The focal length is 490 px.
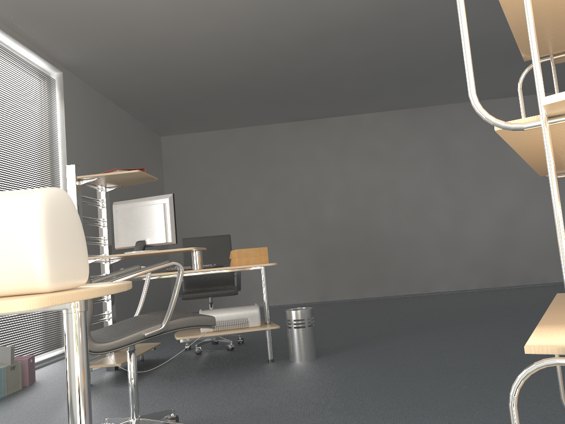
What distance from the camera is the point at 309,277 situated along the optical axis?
25.7 ft

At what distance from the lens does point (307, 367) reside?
11.0ft

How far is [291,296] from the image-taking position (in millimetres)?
7843

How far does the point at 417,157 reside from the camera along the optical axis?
785 centimetres

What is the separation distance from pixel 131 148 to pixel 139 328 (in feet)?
17.5

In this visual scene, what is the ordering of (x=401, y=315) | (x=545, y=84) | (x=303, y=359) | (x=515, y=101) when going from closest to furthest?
(x=303, y=359), (x=401, y=315), (x=545, y=84), (x=515, y=101)

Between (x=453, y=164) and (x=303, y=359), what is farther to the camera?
(x=453, y=164)

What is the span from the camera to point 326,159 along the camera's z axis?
26.2 ft

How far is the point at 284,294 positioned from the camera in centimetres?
785

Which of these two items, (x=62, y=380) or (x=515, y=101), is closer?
(x=62, y=380)

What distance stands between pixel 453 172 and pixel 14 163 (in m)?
6.16

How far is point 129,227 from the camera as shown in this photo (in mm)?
3667

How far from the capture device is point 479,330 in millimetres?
4187

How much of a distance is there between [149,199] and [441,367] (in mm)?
2330

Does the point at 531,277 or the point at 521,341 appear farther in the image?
the point at 531,277

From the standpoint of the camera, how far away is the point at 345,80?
6371mm

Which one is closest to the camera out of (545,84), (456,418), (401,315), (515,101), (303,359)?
(456,418)

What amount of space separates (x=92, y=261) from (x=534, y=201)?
6.72 meters

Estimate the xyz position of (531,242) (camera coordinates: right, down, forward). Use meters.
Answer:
(3.86, 0.47, 7.58)

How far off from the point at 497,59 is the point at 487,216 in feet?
8.40

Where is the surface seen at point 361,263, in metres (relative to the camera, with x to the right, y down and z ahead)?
(1.26, 0.81, 7.79)

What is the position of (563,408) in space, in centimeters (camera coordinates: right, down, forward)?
(122, 85, 213)

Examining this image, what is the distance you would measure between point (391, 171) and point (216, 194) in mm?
2877
